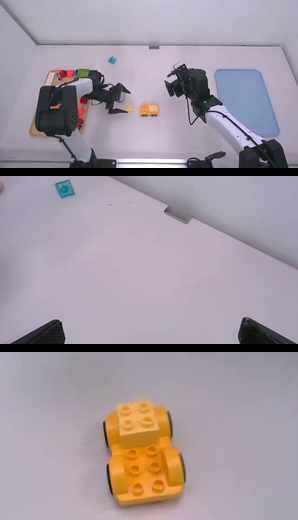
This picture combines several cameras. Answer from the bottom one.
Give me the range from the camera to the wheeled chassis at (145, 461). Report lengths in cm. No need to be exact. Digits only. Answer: 18
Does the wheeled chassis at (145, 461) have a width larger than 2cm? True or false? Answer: True.
